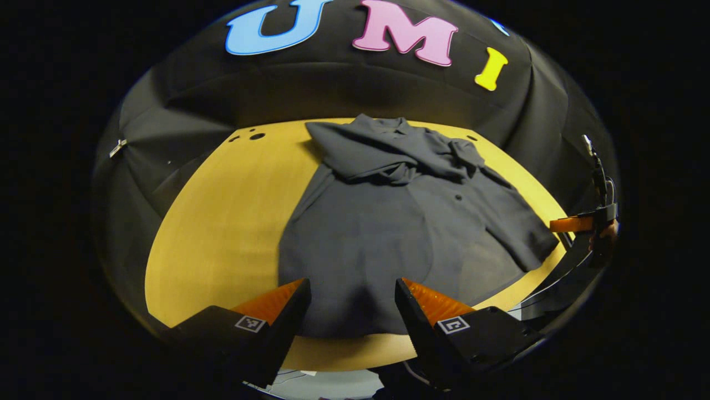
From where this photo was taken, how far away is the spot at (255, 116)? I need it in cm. 51.0 cm.
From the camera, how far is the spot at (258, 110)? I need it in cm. 48.9 cm.
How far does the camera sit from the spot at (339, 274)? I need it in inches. 6.9 in.
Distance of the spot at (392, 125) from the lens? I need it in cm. 55.9 cm.
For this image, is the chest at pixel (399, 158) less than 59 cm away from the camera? Yes.
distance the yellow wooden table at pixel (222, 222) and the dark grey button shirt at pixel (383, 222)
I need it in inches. 9.8 in.
